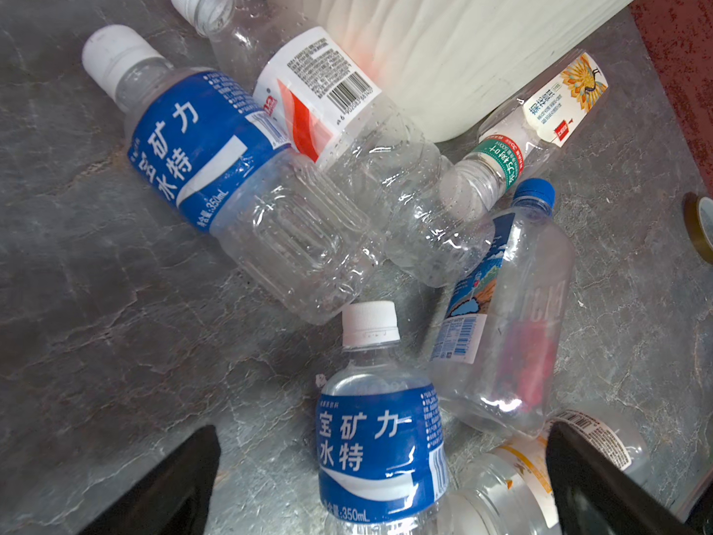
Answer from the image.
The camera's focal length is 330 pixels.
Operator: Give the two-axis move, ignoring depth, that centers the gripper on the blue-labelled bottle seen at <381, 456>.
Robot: right: 1 mm, then down: 49 mm
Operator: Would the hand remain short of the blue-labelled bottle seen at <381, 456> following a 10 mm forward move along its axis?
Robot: yes
